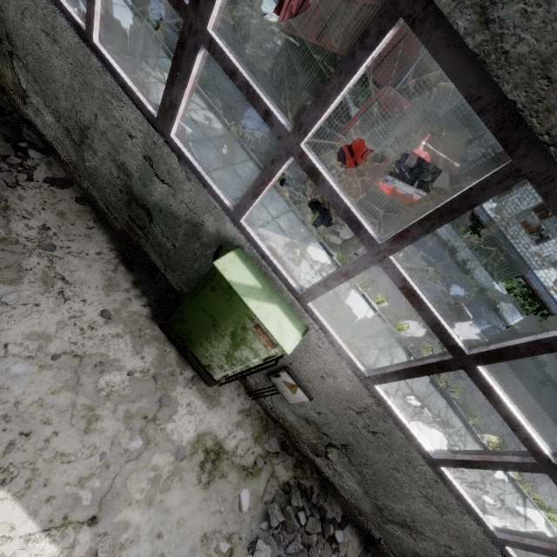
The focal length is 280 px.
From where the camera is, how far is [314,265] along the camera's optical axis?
8234mm

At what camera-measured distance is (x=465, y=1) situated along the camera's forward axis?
60.8 inches

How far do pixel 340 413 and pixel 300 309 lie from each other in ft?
5.84

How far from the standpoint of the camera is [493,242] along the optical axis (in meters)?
20.2

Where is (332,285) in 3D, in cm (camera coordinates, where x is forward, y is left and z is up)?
(305, -59, -8)

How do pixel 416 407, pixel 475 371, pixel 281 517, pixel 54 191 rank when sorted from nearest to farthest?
pixel 475 371 < pixel 281 517 < pixel 54 191 < pixel 416 407

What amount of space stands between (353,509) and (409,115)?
8.49m

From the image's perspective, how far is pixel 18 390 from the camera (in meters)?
3.63

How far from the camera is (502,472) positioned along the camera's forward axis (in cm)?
905

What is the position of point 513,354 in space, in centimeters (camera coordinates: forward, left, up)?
(234, -197, -64)

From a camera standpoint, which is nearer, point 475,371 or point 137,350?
point 475,371

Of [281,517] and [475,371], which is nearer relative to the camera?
[475,371]

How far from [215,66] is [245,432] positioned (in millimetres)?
11556

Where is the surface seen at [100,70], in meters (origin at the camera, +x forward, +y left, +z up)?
(3.39, 2.17, 2.54)

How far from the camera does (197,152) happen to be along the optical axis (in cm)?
752

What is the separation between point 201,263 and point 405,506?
4787 mm

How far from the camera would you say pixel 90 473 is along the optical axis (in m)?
3.67

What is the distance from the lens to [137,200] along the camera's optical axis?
169 inches

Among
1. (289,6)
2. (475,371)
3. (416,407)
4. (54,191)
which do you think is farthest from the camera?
(289,6)

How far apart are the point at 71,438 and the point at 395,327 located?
854 cm

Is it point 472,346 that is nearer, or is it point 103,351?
point 472,346

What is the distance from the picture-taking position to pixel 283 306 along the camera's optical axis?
11.3 ft

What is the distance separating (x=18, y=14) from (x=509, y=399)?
7.47m
